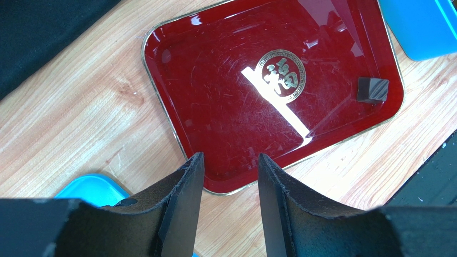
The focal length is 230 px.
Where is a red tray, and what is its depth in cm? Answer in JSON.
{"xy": [177, 80], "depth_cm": 22.4}
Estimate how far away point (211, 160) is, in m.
0.23
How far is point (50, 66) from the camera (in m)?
0.21
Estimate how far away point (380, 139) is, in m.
0.27
